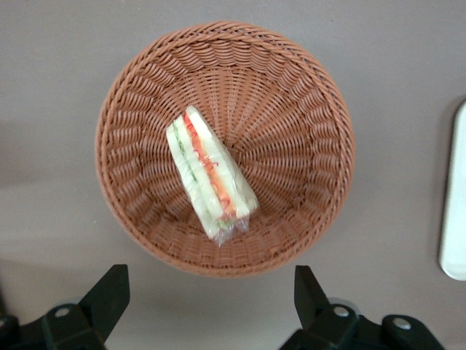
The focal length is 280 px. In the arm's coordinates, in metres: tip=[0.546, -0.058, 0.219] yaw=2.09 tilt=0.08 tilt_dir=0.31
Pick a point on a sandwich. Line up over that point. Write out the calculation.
Sandwich: pixel (211, 175)
Going straight down, the gripper lands at: (222, 209)
Gap right in the image ≈ -0.012 m
Gap up in the image ≈ 0.026 m
Image right, in the arm's axes = (cos(yaw), sin(yaw)) = (cos(2.09), sin(2.09)) = (-0.496, 0.868)
Image up, in the arm's axes = (-sin(yaw), cos(yaw)) = (-0.868, -0.496)
Move = gap right × image right + gap up × image up = -0.012 × (-0.496, 0.868) + 0.026 × (-0.868, -0.496) = (-0.017, -0.023) m
New position = tip + move = (0.546, -0.058) + (-0.017, -0.023) = (0.529, -0.081) m
Distance to move = √((-0.017)² + (-0.023)²) = 0.029 m
Lined up before the move (within 0.02 m)? 0.029 ≥ 0.02, so no
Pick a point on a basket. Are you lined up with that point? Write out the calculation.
Basket: pixel (306, 146)
Going straight down, the gripper lands at: (222, 209)
Gap right in the image ≈ 0.100 m
Gap up in the image ≈ 0.043 m
Image right, in the arm's axes = (cos(yaw), sin(yaw)) = (cos(2.09), sin(2.09)) = (-0.496, 0.868)
Image up, in the arm's axes = (-sin(yaw), cos(yaw)) = (-0.868, -0.496)
Move = gap right × image right + gap up × image up = 0.100 × (-0.496, 0.868) + 0.043 × (-0.868, -0.496) = (-0.087, 0.065) m
New position = tip + move = (0.546, -0.058) + (-0.087, 0.065) = (0.459, 0.007) m
Distance to move = √((-0.087)² + 0.065²) = 0.109 m
Lined up (within 0.02 m)? 0.109 ≥ 0.02, so no
